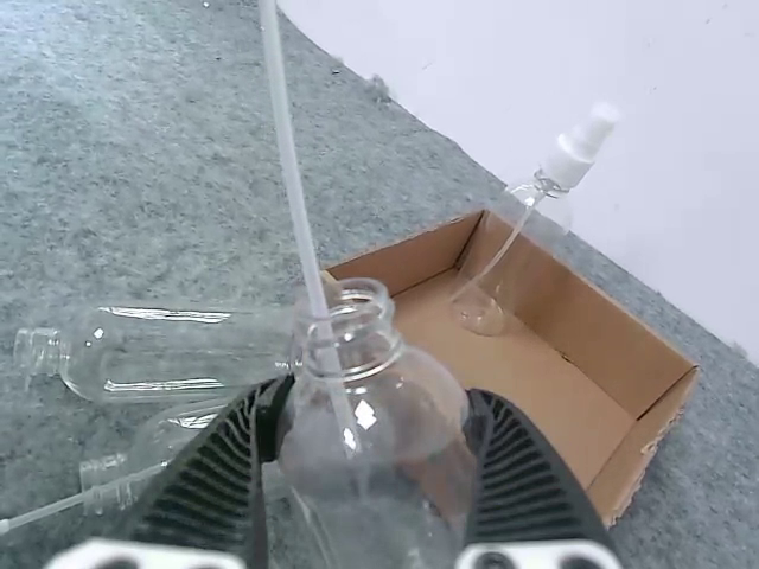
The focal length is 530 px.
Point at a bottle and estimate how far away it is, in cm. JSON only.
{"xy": [491, 285], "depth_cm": 32.5}
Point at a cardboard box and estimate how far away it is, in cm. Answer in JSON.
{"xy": [599, 384], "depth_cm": 34.0}
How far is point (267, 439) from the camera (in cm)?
10.9
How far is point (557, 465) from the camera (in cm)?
9.2
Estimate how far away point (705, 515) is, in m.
0.293
